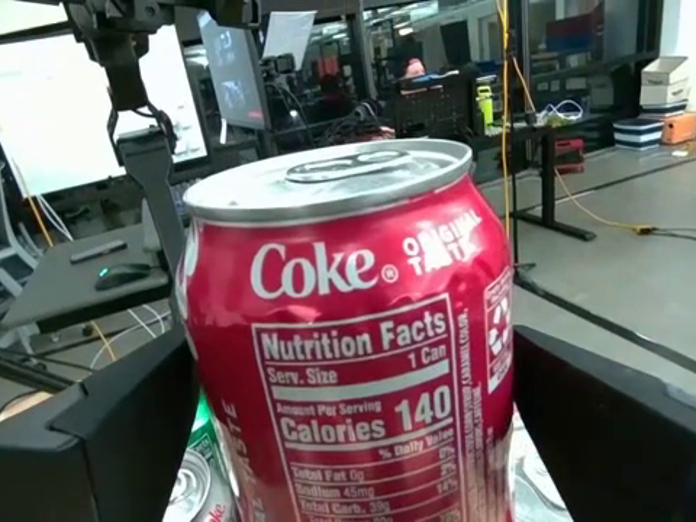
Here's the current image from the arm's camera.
- Distance, the surface at (38, 94) to the surface at (7, 99)?
A: 17 cm
B: 6 cm
C: 10 cm
- A
- The surface at (424, 25) to the surface at (138, 450), how far?
A: 429 cm
B: 853 cm
- A
- The surface at (619, 166) — depth?
A: 92 cm
B: 438 cm
C: 261 cm
D: 155 cm
- B
- When you look at this photo, can you tell me which of the two, the surface at (360, 408) or the surface at (424, 25), is positioned farther away from the camera that took it?
A: the surface at (360, 408)
B: the surface at (424, 25)
- B
